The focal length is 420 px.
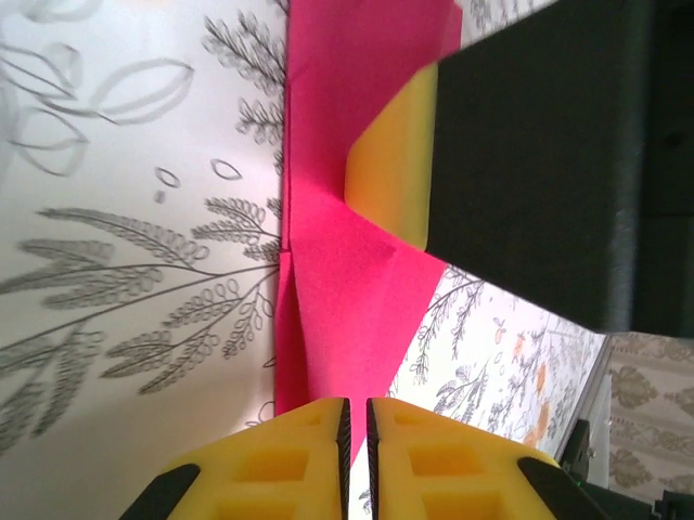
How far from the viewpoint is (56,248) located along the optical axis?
0.216 ft

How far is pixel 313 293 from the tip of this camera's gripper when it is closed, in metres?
0.033

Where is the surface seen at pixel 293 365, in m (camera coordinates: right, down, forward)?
(-0.015, 0.027, 0.107)

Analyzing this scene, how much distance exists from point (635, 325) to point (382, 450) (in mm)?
47

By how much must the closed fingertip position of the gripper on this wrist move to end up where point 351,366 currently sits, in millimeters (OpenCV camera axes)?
(-1, -3, 33)

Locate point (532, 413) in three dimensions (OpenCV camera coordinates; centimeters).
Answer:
(12.7, 10.7, 29.3)

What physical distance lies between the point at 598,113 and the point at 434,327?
0.114m

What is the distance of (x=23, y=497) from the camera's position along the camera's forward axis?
65 mm

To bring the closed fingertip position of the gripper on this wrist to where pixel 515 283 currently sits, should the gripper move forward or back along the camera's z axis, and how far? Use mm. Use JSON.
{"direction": "back", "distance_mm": 21}

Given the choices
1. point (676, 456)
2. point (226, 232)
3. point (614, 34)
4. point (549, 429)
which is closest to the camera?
point (614, 34)

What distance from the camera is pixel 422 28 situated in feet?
0.465

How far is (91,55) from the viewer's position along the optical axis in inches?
2.67

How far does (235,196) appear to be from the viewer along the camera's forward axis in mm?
91

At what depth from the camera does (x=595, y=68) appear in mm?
66

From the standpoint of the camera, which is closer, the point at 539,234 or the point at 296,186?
the point at 539,234

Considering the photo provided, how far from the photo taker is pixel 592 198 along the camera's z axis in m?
0.067

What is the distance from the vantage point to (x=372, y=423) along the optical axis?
76 mm

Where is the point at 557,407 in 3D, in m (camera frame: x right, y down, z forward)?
(0.175, 0.125, 0.355)

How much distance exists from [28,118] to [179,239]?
3.0 cm

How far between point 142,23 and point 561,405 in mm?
398

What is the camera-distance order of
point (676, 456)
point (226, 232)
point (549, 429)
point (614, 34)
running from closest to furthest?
point (614, 34) < point (226, 232) < point (549, 429) < point (676, 456)

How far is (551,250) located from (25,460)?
9.0 centimetres

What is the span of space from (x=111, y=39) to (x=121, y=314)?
1.85 inches

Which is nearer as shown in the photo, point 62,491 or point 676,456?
point 62,491

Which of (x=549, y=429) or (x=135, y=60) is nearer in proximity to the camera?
(x=135, y=60)

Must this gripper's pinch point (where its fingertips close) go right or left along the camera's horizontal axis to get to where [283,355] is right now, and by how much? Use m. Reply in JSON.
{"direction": "left", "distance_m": 0.018}

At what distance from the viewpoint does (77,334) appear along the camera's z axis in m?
0.069
